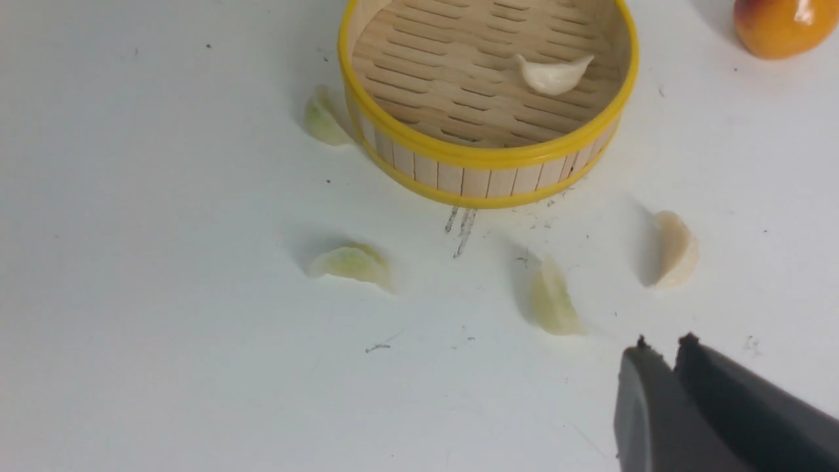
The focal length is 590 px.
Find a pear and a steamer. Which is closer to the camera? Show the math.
Pear: pixel (780, 23), depth ≈ 47.2 cm
Steamer: pixel (485, 157), depth ≈ 39.5 cm
Compare the depths: 39.5 < 47.2
Answer: steamer
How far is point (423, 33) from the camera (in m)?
0.490
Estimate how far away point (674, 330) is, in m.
0.406
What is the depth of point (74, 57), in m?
0.518
